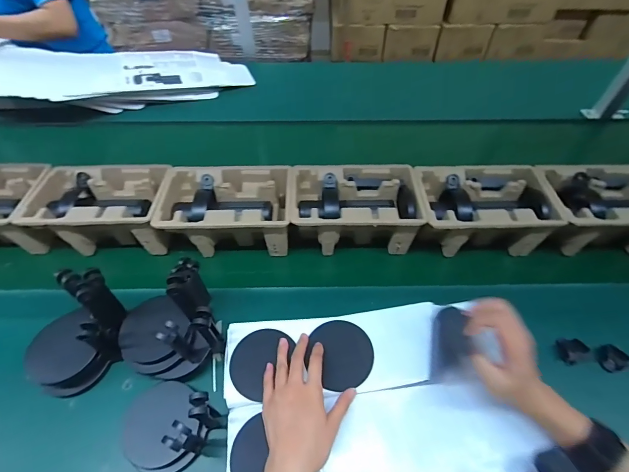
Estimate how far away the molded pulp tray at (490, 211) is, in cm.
62.1
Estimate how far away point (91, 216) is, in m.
0.576
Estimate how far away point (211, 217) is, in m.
0.574
